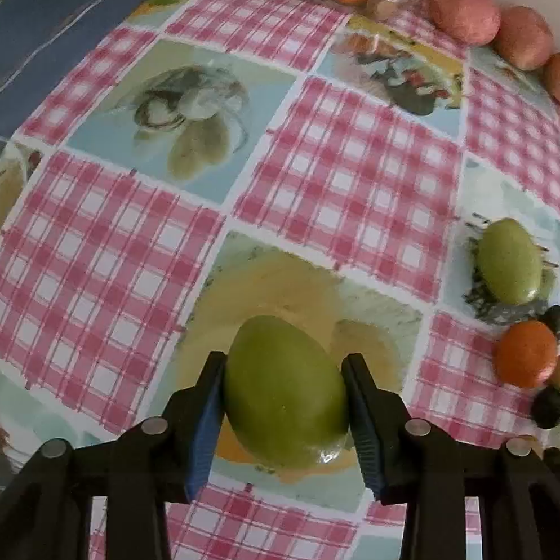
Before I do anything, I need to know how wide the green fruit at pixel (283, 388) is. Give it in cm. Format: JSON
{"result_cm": 3.5}

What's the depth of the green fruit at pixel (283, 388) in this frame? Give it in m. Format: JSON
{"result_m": 0.089}

